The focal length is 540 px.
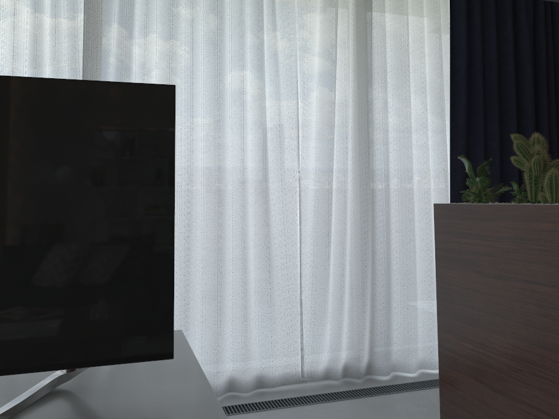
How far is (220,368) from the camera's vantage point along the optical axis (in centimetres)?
276

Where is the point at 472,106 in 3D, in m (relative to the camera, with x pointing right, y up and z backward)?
(1.16, 0.62, -3.17)

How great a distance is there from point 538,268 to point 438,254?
57cm

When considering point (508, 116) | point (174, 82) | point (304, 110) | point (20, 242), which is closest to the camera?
point (20, 242)

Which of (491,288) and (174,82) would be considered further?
(174,82)

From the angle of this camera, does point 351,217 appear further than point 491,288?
Yes

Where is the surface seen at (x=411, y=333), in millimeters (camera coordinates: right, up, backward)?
(741, -688, -3074)

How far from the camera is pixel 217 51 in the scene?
271 centimetres

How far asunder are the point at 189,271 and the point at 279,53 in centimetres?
125

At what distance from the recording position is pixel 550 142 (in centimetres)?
333

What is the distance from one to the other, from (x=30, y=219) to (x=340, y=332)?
2008mm

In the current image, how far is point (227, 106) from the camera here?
2.81 m

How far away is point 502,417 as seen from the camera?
76.8 inches

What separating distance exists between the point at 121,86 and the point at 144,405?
2.56 feet

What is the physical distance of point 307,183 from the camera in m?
2.91

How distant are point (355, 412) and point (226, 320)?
2.49 ft

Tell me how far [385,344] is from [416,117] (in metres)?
1.31

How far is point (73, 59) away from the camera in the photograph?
2.57 m

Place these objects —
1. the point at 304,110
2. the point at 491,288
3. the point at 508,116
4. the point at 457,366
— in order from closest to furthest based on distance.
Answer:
1. the point at 491,288
2. the point at 457,366
3. the point at 304,110
4. the point at 508,116

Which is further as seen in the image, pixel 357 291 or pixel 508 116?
pixel 508 116

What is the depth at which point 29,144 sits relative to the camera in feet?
4.23

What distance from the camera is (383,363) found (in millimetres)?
3033

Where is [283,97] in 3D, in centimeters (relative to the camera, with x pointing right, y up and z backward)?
(2, 61, -288)
